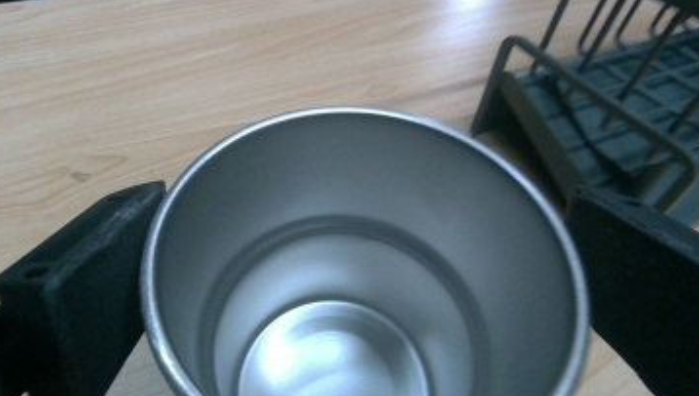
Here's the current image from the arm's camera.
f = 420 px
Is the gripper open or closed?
The gripper is open, with its two black fingers spread apart on either side of the view.
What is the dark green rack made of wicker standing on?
A wooden surface; the rack is wire, not wicker.
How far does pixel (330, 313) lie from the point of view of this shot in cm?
13.9 cm
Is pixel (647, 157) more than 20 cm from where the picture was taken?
nope
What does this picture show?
A shiny metal cup sits between two black gripper fingers above a light wooden surface, with a dark wire rack at the upper right.
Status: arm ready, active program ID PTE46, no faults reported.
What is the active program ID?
The active program ID is PTE46.
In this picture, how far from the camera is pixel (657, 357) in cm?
7.4 cm
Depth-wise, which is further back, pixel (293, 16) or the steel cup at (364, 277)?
pixel (293, 16)
